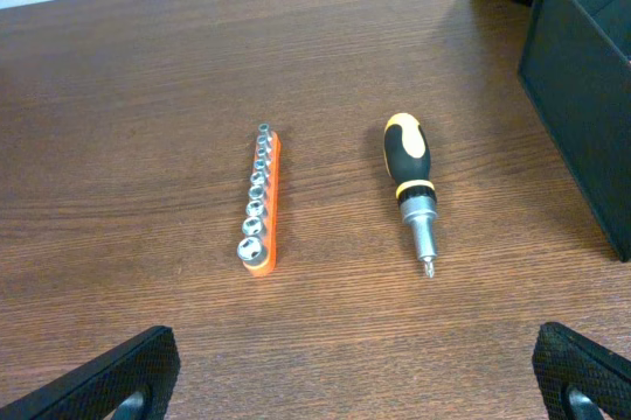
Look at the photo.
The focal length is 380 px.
Give me the side offset to the yellow-and-black screwdriver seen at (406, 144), measured from the fingertips.
About 3.2 cm to the right.
How far is the yellow-and-black screwdriver beyond where the jaws currently end, along the gripper axis?
Close to 17.2 cm.
